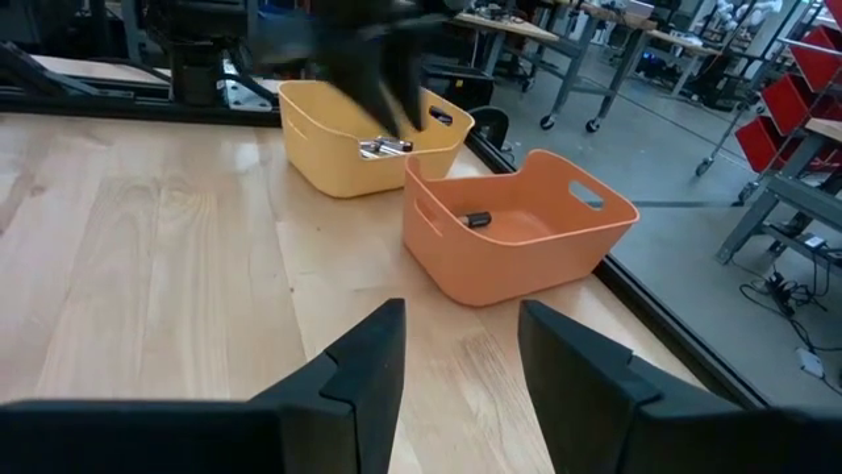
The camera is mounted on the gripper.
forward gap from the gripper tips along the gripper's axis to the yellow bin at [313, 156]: 0.336 m
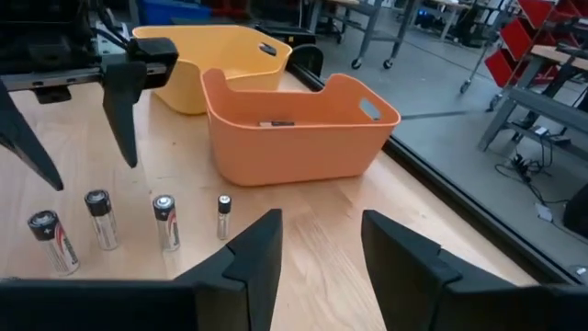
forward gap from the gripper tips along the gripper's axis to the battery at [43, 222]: 0.058 m
